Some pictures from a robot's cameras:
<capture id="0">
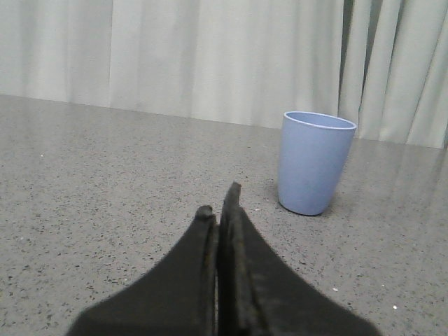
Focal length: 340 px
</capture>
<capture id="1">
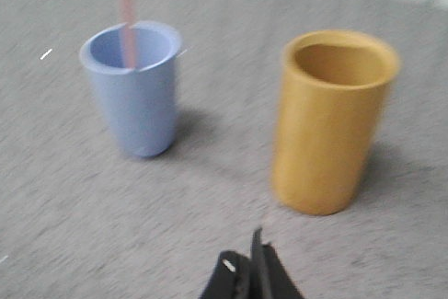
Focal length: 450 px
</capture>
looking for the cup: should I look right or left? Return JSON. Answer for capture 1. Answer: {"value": "right"}
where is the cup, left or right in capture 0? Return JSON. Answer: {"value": "right"}
